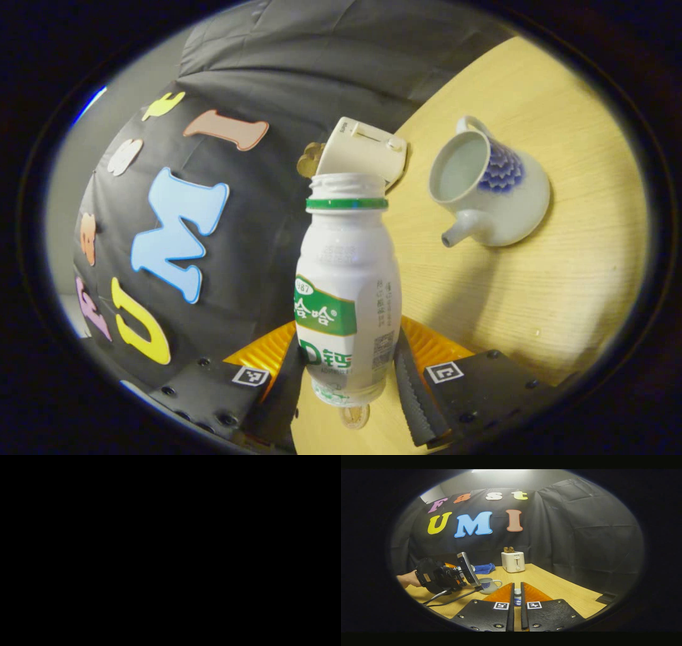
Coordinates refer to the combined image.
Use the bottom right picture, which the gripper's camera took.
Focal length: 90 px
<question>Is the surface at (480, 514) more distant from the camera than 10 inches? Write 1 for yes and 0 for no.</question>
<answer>1</answer>
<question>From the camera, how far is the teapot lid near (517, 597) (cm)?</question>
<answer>10.6 centimeters</answer>
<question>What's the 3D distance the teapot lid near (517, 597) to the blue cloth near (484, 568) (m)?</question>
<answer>0.549 meters</answer>
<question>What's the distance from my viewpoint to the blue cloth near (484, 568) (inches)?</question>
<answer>23.9 inches</answer>
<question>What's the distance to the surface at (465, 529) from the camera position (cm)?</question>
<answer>68.3 centimeters</answer>
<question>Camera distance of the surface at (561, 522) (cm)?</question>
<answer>59.7 centimeters</answer>
